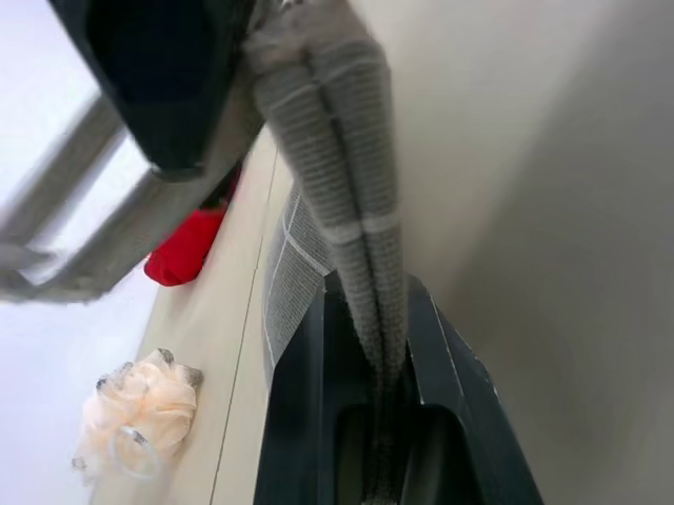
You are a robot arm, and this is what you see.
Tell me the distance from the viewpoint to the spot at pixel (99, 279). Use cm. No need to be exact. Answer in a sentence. Relative to the camera, the spot at pixel (99, 279) sits at a depth of 8 centimeters.
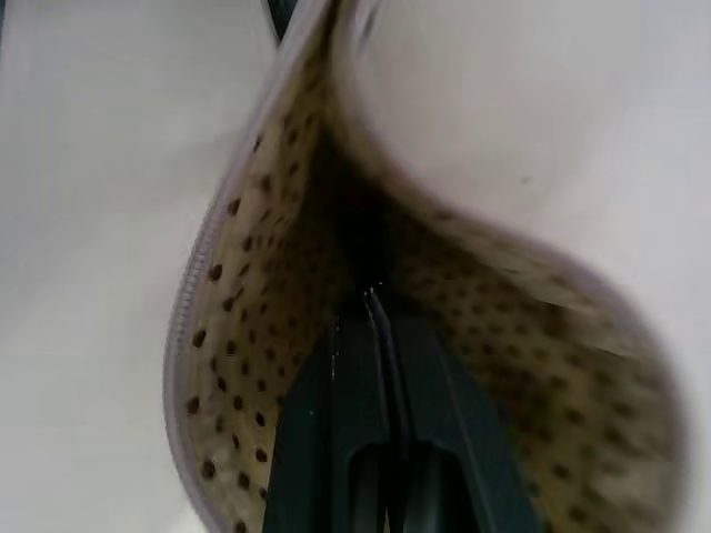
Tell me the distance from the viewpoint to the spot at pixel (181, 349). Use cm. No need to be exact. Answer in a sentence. Relative to the camera, the spot at pixel (181, 349) sits at a depth of 8 centimeters.
